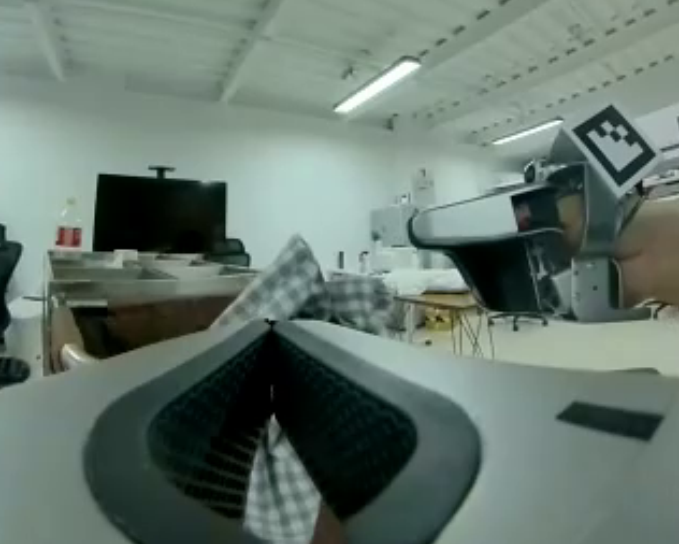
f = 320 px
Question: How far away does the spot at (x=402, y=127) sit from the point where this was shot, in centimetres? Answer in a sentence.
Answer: The spot at (x=402, y=127) has a depth from the camera of 474.2 centimetres.

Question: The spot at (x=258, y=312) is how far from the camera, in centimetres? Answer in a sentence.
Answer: Seen from the camera, the spot at (x=258, y=312) lies at a depth of 32.8 centimetres.

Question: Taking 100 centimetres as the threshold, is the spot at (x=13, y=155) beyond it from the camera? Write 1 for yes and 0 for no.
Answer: 1

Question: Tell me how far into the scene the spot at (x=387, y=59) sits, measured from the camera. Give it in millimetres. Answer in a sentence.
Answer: Relative to the camera, the spot at (x=387, y=59) sits at a depth of 2926 millimetres.

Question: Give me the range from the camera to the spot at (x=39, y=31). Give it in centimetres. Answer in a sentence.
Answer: The distance between the lens and the spot at (x=39, y=31) is 135.5 centimetres.

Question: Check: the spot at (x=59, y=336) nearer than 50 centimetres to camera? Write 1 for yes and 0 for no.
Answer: 1

